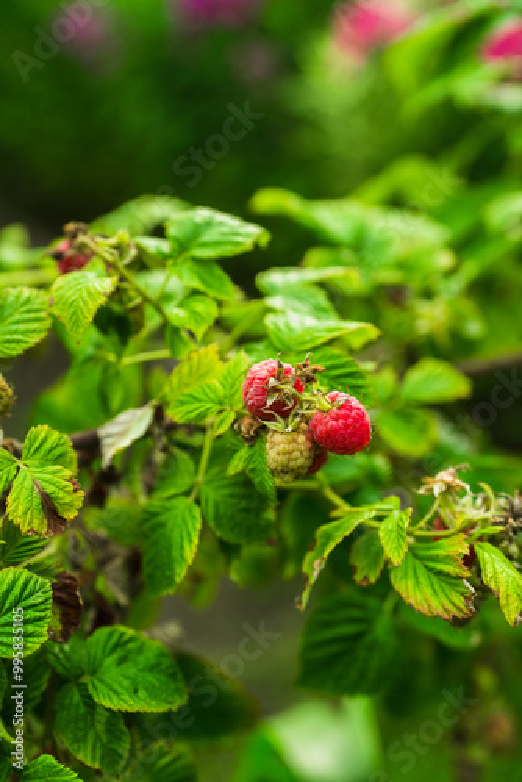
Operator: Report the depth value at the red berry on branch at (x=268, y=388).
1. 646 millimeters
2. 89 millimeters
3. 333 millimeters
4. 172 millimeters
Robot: 3
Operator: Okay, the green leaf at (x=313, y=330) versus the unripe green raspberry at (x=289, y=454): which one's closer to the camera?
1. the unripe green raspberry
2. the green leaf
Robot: 1
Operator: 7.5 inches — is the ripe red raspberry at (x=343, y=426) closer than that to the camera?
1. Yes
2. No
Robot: 2
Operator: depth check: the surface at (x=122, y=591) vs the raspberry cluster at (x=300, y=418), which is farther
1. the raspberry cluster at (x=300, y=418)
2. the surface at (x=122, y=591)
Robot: 2
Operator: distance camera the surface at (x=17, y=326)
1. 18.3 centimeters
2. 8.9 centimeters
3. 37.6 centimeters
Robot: 3
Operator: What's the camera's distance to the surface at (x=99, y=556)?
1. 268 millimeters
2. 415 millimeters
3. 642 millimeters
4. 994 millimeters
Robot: 2
